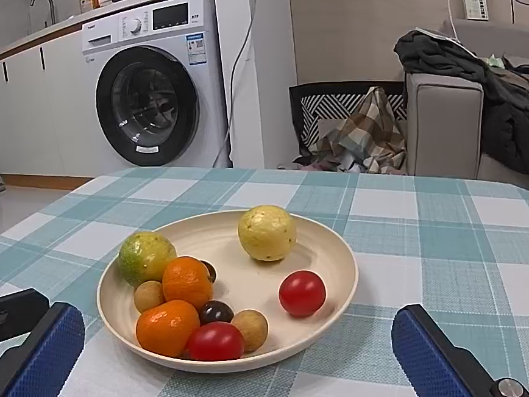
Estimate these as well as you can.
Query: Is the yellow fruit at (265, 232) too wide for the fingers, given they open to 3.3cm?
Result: yes
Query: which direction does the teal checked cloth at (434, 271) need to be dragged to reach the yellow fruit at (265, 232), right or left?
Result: left
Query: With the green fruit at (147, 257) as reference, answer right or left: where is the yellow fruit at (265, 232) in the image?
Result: right
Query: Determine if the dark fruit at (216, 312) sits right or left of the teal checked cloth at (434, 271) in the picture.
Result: left
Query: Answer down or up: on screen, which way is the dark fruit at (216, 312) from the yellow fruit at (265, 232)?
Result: down
